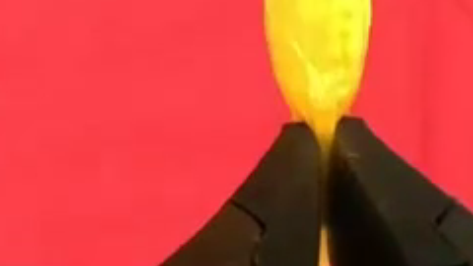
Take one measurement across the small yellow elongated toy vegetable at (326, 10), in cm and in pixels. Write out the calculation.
Real size ≈ 1.7 cm
Edge pixels: (264, 13), (368, 9)
Apparent size = √((368 − 264)² + (13 − 9)²) = 104 px
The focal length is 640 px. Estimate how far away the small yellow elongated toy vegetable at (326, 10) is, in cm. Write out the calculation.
Distance = focal length × real size / apparent size = 640 × 1.7 / 104 = 10.5 cm
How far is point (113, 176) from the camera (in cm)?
21.0
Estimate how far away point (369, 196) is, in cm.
7.6
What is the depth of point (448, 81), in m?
0.226
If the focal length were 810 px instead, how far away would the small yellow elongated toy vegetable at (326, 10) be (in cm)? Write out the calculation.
Distance = focal length × real size / apparent size = 810 × 1.7 / 104 = 13.2 cm
